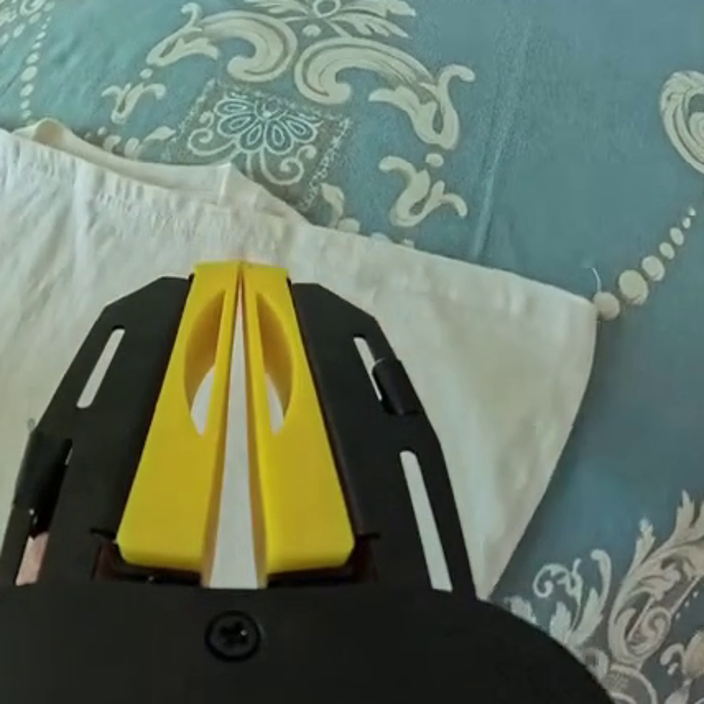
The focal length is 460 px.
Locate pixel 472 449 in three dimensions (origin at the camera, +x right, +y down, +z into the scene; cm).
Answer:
(7.0, 5.6, 26.4)

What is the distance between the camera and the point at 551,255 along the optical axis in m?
0.303

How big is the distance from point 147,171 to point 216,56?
0.134 meters

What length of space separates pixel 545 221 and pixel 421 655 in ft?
1.021

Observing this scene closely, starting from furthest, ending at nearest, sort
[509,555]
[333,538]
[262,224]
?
[262,224]
[509,555]
[333,538]

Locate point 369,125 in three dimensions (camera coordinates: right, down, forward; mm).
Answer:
(19, -170, 326)

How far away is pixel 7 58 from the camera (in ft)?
1.180

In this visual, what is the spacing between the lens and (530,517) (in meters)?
0.261

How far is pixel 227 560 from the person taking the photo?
0.254 metres

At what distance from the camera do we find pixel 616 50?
1.090 feet

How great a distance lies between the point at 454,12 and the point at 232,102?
0.221 meters

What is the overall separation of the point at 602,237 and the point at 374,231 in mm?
166

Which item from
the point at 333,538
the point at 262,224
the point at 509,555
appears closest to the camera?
the point at 333,538

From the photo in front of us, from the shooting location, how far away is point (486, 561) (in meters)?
0.253

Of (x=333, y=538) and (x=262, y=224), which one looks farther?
(x=262, y=224)

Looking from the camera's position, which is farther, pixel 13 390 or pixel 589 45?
pixel 589 45

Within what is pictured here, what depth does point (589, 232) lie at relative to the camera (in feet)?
0.999

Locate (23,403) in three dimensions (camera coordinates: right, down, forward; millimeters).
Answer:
(-237, 47, 281)

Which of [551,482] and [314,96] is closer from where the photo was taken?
[551,482]

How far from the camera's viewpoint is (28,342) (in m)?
0.290

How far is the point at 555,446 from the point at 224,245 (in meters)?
0.246

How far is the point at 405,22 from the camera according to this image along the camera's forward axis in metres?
0.342

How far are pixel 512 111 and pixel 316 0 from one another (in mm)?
211
